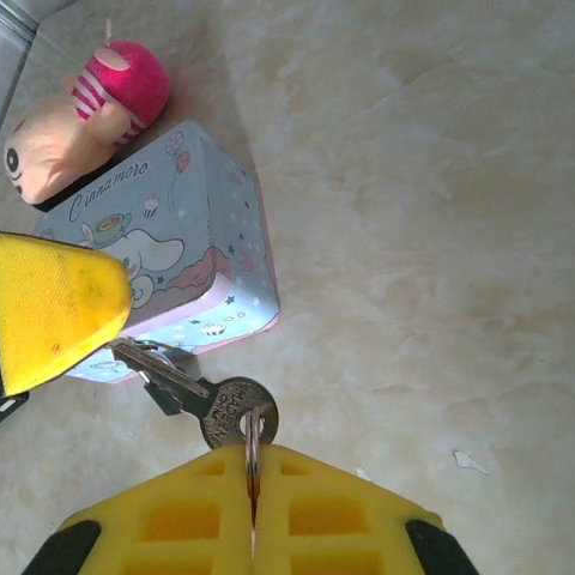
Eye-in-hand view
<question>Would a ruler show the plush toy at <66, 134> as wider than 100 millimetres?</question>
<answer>no</answer>
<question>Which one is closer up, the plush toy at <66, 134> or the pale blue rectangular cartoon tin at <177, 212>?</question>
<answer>the pale blue rectangular cartoon tin</answer>
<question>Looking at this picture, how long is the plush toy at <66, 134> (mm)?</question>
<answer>167 millimetres</answer>
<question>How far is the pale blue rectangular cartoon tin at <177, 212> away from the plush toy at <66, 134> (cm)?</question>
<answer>19 centimetres</answer>
